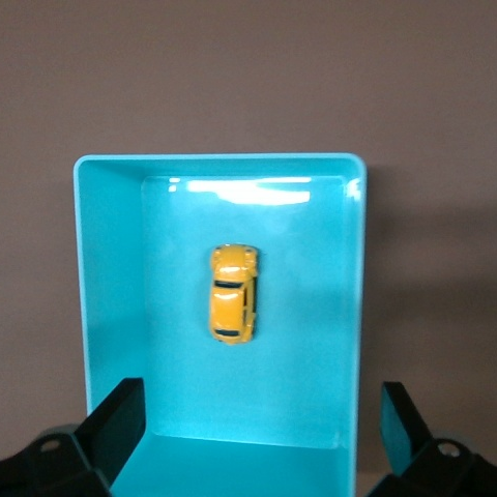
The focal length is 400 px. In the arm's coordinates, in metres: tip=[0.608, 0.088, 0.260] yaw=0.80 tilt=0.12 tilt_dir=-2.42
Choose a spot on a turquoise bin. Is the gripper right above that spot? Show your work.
Turquoise bin: pixel (255, 418)
Spot straight below the gripper: (310, 291)
Offset right in the picture ~ -0.065 m
Offset up in the picture ~ -0.147 m
Picture right, in the arm's axes = (cos(yaw), sin(yaw)) = (cos(0.80), sin(0.80)) = (0.697, 0.717)
Picture up, in the arm's axes = (-sin(yaw), cos(yaw)) = (-0.717, 0.697)
Move = offset right * picture right + offset up * picture up = -0.065 * (0.697, 0.717) + (-0.147) * (-0.717, 0.697) = (0.060, -0.149) m
New position = tip + move = (0.608, 0.088) + (0.060, -0.149) = (0.668, -0.061) m
Length of the move = sqrt(0.060**2 + (-0.149)**2) = 0.161 m
Lined up (within 0.02 m)? 0.161 >= 0.02, so no
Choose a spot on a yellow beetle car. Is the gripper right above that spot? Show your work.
Yellow beetle car: pixel (234, 263)
Spot straight below the gripper: (310, 291)
Offset right in the picture ~ -0.073 m
Offset up in the picture ~ 0.034 m
Picture right, in the arm's axes = (cos(yaw), sin(yaw)) = (cos(0.80), sin(0.80)) = (0.697, 0.717)
Picture up, in the arm's axes = (-sin(yaw), cos(yaw)) = (-0.717, 0.697)
Move = offset right * picture right + offset up * picture up = -0.073 * (0.697, 0.717) + 0.034 * (-0.717, 0.697) = (-0.075, -0.029) m
New position = tip + move = (0.608, 0.088) + (-0.075, -0.029) = (0.533, 0.059) m
Length of the move = sqrt((-0.075)**2 + (-0.029)**2) = 0.080 m
Lined up (within 0.02 m)? 0.080 >= 0.02, so no
